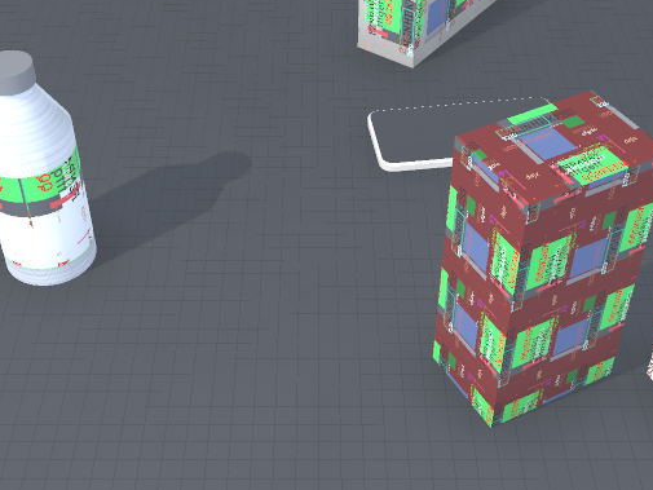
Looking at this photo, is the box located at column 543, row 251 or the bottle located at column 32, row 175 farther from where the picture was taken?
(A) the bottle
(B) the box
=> A
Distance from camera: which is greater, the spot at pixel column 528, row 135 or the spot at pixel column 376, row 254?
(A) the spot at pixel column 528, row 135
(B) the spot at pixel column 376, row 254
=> B
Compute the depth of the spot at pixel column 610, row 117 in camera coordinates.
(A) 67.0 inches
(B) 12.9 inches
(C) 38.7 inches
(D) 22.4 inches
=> D
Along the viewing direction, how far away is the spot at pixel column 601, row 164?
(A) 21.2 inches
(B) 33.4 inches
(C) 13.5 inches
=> A
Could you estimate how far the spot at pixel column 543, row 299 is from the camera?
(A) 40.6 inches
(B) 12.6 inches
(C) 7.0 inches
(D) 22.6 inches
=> D
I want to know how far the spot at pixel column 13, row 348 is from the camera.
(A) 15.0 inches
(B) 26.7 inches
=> B
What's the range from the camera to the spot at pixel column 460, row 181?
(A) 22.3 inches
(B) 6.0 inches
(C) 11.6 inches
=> A
